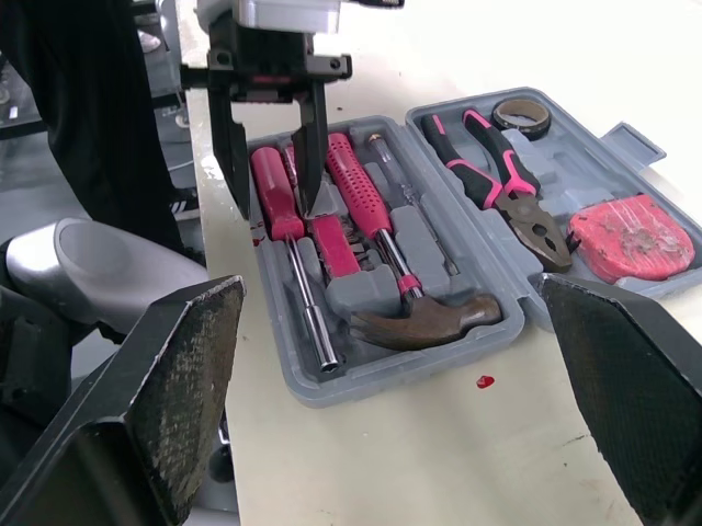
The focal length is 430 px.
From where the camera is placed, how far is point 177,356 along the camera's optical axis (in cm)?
6.6

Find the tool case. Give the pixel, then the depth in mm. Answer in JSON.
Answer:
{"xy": [569, 166], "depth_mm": 295}

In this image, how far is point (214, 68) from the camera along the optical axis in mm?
209

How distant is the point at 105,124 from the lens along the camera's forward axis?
842 millimetres

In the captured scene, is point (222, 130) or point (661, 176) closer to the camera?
point (222, 130)

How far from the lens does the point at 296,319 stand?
21.4 cm

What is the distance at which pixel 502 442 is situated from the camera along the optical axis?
18.5 cm

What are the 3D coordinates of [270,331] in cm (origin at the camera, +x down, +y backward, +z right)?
(3.5, -22.2, -4.2)

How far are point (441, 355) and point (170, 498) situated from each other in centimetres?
14.8

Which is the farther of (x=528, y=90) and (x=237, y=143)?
(x=528, y=90)

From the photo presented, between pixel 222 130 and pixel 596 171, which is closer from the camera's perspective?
pixel 222 130

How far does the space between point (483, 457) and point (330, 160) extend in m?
0.20

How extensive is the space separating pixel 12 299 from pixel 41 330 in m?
0.03

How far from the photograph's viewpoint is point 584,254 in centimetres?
24.0

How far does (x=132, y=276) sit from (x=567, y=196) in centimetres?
34.4

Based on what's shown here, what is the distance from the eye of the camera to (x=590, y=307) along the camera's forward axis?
81 mm

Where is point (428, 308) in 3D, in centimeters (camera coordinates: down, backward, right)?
(2.2, -20.9, 3.8)

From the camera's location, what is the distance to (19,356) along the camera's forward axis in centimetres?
25.8
